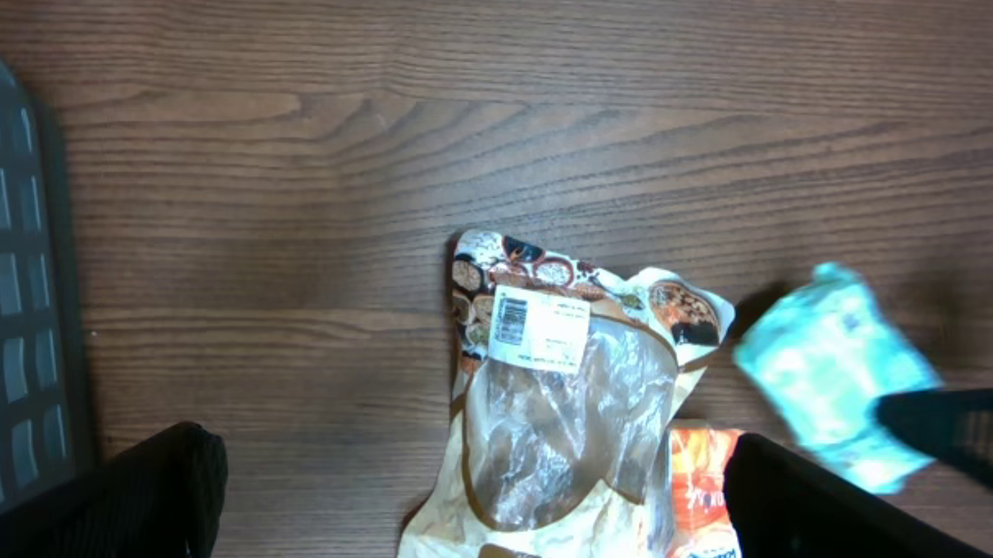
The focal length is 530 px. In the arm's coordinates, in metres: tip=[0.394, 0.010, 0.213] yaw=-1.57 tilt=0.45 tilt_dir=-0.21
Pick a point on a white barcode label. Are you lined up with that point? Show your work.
White barcode label: at (539, 321)
Spot straight below the gripper: (432, 320)
Error right in the image: about 0.053 m
Error up in the image: about 0.005 m
Image right, in the arm's axes = (cos(yaw), sin(yaw)) = (cos(-1.57), sin(-1.57)) = (0.001, -1.000)
Image up, in the arm's axes = (-sin(yaw), cos(yaw)) = (1.000, 0.001)
Move = error right * image right + error up * image up = 0.053 * (0.001, -1.000) + 0.005 * (1.000, 0.001) = (0.005, -0.053) m
Target = tip + move = (0.394, 0.010) + (0.005, -0.053) = (0.399, -0.043) m
Length of the move = sqrt(0.005^2 + (-0.053)^2) = 0.053 m
Lined up (within 0.02 m)? 0.053 >= 0.02, so no
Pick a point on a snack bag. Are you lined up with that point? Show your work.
Snack bag: at (584, 339)
Spot straight below the gripper: (432, 320)
Error right in the image: about 0.075 m
Error up in the image: about -0.004 m
Image right, in the arm's axes = (cos(yaw), sin(yaw)) = (cos(-1.57), sin(-1.57)) = (0.001, -1.000)
Image up, in the arm's axes = (-sin(yaw), cos(yaw)) = (1.000, 0.001)
Move = error right * image right + error up * image up = 0.075 * (0.001, -1.000) + (-0.004) * (1.000, 0.001) = (-0.004, -0.075) m
Target = tip + move = (0.394, 0.010) + (-0.004, -0.075) = (0.390, -0.065) m
Length of the move = sqrt((-0.004)^2 + (-0.075)^2) = 0.075 m
Lined up (within 0.02 m)? 0.075 >= 0.02, so no
